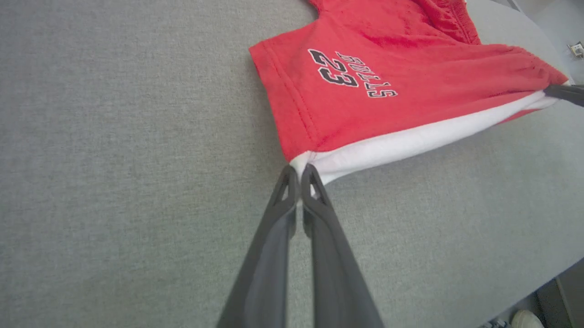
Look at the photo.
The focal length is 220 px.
Q: From where the camera stands, is pixel (x=518, y=42) or the shorts @ (x=365, y=86) closer?
A: shorts @ (x=365, y=86)
Q: Find the distance between pixel (x=130, y=202) and the camera. (Unit: cm) Just the number.
A: 14.3
Q: Is pixel (x=513, y=16) in front of pixel (x=122, y=224), as seen from the camera? Reply YES or NO.
A: NO.
Q: 20 centimetres — is pixel (x=189, y=202) closer than that to the camera? Reply YES or NO.
A: YES.
Q: Please give distance of pixel (x=130, y=202) from pixel (x=513, y=16). (Unit: cm) Just the number.
A: 68.2
Q: What's the distance from my viewpoint to pixel (x=337, y=184) (cm)? Just the number.
A: 18.5
Q: From this vantage point, how far off is pixel (x=299, y=251) (cm)? Just the number.
A: 16.2
